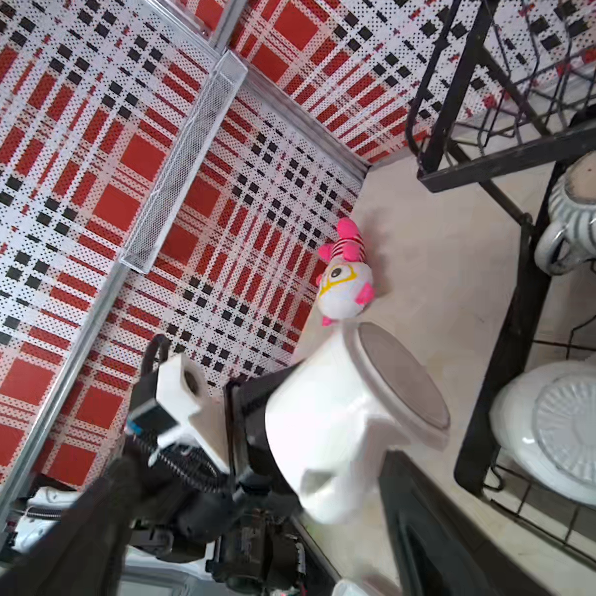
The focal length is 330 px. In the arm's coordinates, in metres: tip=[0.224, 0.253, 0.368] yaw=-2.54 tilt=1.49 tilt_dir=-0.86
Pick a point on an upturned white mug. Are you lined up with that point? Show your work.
Upturned white mug: at (579, 427)
Where the gripper would land if lowered straight down: right of the picture
Gap right in the picture ≈ 0.042 m (measured parallel to the ground, though from here the point appears left of the landing spot)
Gap up in the picture ≈ 0.098 m
Picture right, in the arm's axes = (cos(yaw), sin(yaw)) = (cos(-2.54), sin(-2.54)) = (-0.824, -0.566)
Picture up, in the arm's axes = (-sin(yaw), cos(yaw)) = (0.566, -0.824)
Move = gap right × picture right + gap up × picture up = 0.042 × (-0.824, -0.566) + 0.098 × (0.566, -0.824) = (0.021, -0.105) m
Goal = tip + move = (0.224, 0.253) + (0.021, -0.105) = (0.245, 0.148) m
Distance to move = √(0.021² + (-0.105)²) = 0.107 m
Lined up (within 0.02 m)? 0.107 ≥ 0.02, so no
